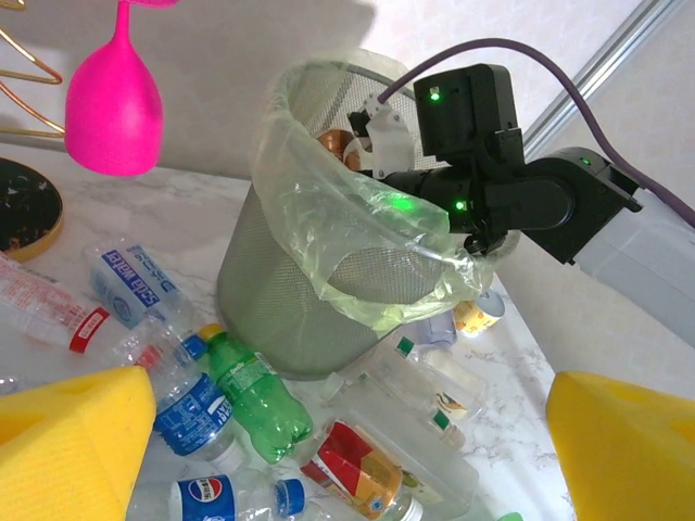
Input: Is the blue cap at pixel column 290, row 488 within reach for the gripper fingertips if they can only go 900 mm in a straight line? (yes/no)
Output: Yes
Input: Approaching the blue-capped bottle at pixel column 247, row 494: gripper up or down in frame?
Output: Down
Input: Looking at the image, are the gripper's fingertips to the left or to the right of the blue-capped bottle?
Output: Right
